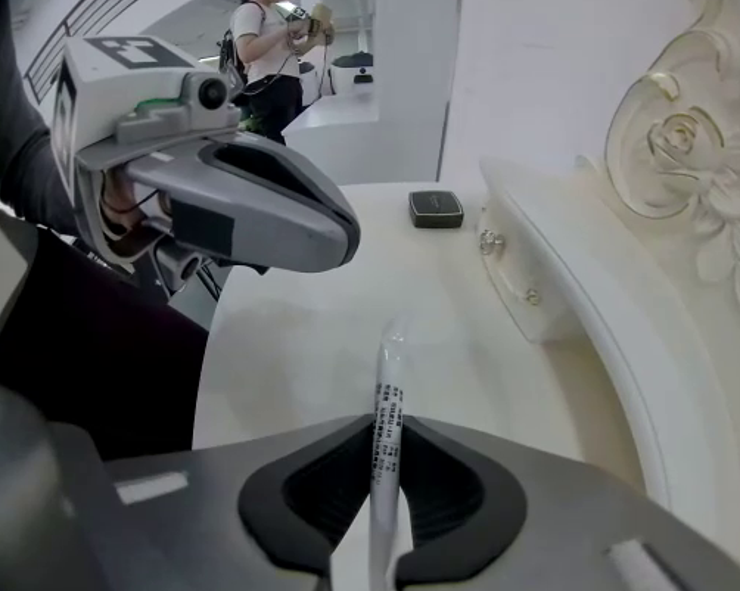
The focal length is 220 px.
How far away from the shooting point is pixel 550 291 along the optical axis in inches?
5.24

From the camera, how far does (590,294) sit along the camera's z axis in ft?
0.30

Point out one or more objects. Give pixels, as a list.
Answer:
- slim clear tube (391,370)

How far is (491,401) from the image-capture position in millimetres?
144

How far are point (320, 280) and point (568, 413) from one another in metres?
0.26

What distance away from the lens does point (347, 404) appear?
154mm

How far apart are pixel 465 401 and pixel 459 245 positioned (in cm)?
17.6

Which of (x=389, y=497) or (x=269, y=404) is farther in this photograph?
(x=269, y=404)

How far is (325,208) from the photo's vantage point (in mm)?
94

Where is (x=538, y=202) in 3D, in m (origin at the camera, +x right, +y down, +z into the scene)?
(0.138, -0.080, 0.151)

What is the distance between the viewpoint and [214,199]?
0.231 feet

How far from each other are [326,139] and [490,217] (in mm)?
813

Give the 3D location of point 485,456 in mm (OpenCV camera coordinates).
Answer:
(39, 56, 60)

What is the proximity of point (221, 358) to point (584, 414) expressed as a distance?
0.32m

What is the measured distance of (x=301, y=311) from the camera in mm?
209

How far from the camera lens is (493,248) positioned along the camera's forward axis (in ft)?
0.62

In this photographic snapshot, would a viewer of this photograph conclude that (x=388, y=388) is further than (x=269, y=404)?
No

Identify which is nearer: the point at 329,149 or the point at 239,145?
the point at 239,145
